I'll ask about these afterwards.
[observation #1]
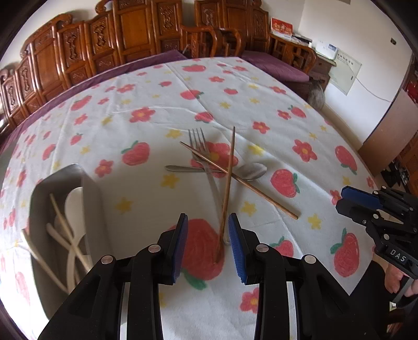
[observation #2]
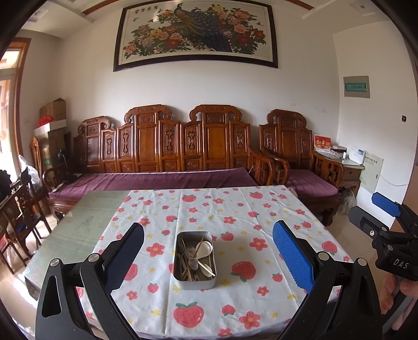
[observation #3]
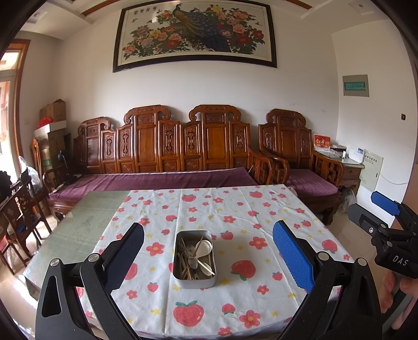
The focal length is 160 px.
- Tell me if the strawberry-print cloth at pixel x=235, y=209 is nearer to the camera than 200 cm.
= yes
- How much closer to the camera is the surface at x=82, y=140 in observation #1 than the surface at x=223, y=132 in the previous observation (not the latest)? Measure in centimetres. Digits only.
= 129.5
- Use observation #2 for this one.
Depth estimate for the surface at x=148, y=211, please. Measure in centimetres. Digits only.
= 75.3
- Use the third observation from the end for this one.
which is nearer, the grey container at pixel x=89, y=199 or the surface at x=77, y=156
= grey container at pixel x=89, y=199
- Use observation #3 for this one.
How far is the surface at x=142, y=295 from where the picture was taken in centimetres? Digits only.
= 34.6
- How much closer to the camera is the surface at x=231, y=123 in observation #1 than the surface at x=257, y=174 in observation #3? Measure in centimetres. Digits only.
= 105.5
